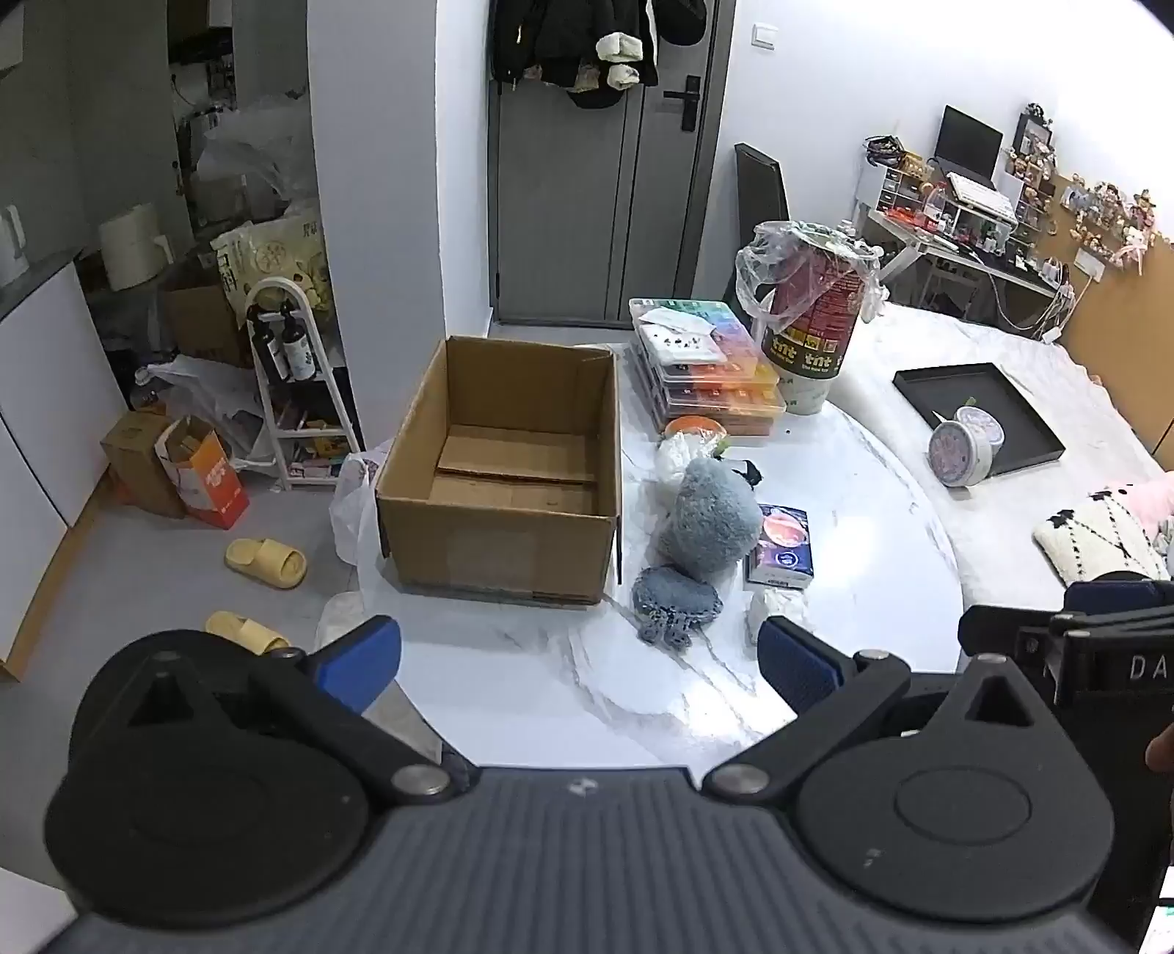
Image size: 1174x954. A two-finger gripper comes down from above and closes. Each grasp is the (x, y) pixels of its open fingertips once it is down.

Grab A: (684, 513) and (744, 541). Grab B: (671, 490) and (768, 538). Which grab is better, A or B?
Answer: B

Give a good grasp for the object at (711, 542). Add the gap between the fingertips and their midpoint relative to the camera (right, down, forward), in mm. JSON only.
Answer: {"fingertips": [[662, 512], [761, 553]], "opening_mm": 80, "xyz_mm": [96, 31, 394]}

